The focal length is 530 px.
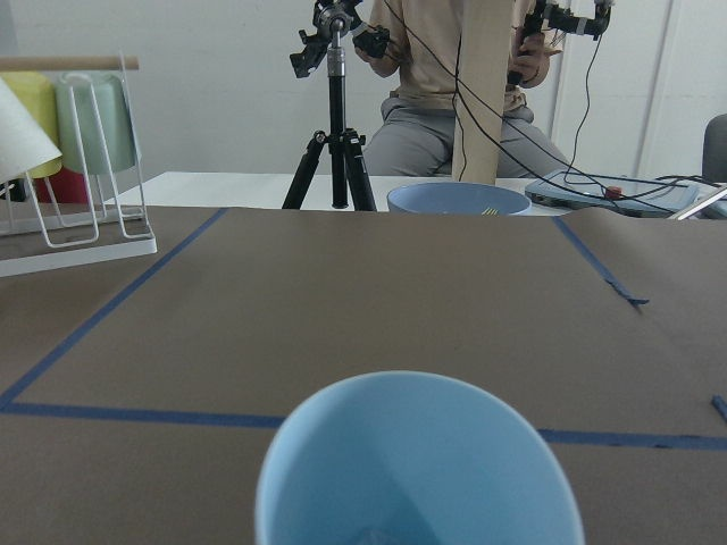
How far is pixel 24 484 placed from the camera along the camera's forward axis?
24.0 cm

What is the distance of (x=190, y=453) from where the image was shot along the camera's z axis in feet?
0.85

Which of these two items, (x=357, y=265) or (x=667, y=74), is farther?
(x=667, y=74)

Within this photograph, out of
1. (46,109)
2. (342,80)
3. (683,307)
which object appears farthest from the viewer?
(342,80)

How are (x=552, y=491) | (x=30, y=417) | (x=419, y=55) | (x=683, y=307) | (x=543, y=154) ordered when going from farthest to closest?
(x=419, y=55), (x=543, y=154), (x=683, y=307), (x=30, y=417), (x=552, y=491)

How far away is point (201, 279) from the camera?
454mm

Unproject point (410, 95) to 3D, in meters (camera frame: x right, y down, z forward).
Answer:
(0.140, -0.541, 1.589)

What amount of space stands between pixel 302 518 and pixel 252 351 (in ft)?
0.58

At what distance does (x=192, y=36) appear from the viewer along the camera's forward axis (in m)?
2.33

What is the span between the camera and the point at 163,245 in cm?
53.1

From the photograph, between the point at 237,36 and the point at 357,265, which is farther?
the point at 237,36

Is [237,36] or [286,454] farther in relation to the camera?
[237,36]

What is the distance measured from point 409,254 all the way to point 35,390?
0.32 meters

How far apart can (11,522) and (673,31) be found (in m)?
2.77

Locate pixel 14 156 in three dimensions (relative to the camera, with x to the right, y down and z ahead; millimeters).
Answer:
(-281, -96, 422)

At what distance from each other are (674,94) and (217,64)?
2050 mm

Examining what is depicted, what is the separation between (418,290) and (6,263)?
356 millimetres

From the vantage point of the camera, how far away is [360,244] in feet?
1.76

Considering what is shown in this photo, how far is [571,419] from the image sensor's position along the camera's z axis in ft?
0.94

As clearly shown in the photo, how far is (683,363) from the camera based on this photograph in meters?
0.34

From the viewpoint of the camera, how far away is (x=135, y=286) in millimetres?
441

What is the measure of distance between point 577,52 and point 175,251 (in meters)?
2.31

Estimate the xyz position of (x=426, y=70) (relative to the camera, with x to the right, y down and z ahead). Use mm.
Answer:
(182, -599, 1545)
